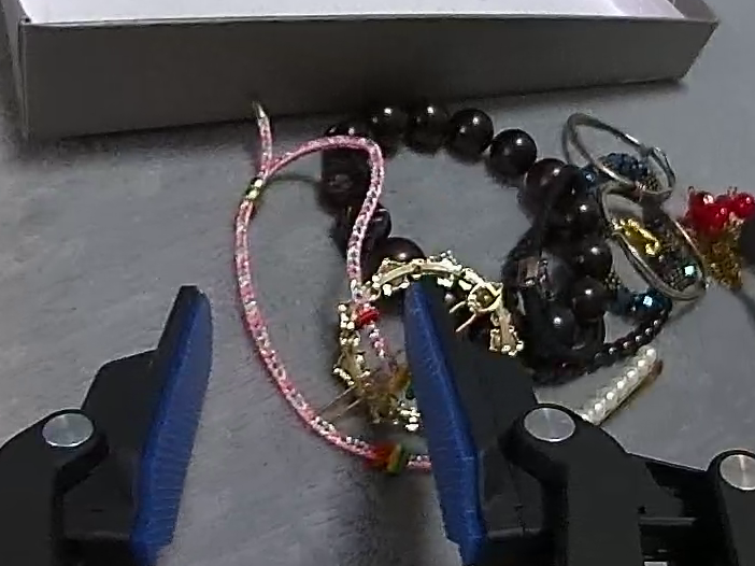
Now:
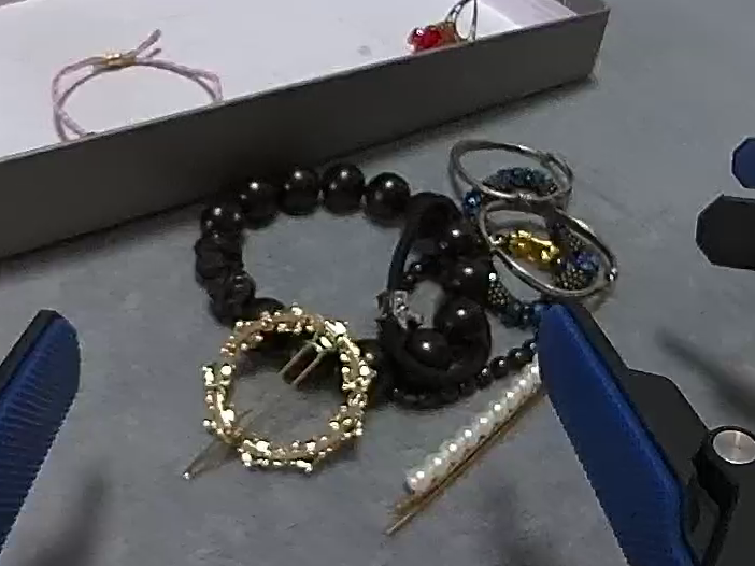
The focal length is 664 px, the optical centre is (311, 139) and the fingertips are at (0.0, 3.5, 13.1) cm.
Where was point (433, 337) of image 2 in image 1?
[564, 312]
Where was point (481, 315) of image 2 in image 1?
[603, 298]
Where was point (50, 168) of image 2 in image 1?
[169, 44]
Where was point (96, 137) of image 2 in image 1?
[221, 21]
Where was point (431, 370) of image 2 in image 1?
[562, 347]
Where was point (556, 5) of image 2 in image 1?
[663, 2]
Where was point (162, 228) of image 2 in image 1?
[273, 136]
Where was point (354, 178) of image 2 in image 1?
[484, 126]
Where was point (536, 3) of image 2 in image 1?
out of view
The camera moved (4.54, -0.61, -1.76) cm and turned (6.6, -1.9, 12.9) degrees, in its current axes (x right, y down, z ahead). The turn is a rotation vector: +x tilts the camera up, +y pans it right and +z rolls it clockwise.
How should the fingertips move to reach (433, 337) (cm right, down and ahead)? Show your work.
Match in image 1: (564, 312)
Lens distortion: too large to triangulate
Depth: about 15.9 cm
Right of the camera: about 3.1 cm
Down from the camera: about 4.9 cm
From the fingertips = (right, down, depth) - fingertips = (3.1, 4.9, 15.9) - (0.0, 3.5, 13.1) = (3.1, 1.4, 2.8) cm
Between the fingers? no
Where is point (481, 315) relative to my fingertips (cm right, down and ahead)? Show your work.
Match in image 1: (603, 298)
Lens distortion: too large to triangulate
Depth: about 17.0 cm
Right of the camera: about 4.6 cm
Down from the camera: about 4.7 cm
From the fingertips = (right, down, depth) - fingertips = (4.6, 4.7, 17.0) - (0.0, 3.5, 13.1) = (4.6, 1.2, 3.9) cm
Between the fingers? no
